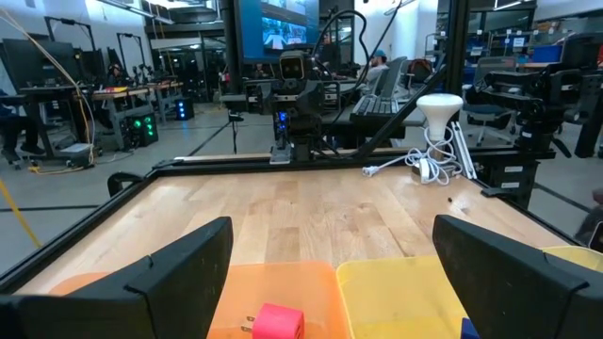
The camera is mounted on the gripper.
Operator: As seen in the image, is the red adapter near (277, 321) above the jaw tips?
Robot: nope
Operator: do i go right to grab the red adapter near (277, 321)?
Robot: nope
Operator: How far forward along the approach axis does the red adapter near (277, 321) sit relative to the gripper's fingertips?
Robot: approximately 10.9 centimetres
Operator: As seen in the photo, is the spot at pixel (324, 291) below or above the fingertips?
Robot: below
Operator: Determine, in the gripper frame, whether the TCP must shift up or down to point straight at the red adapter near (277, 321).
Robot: down
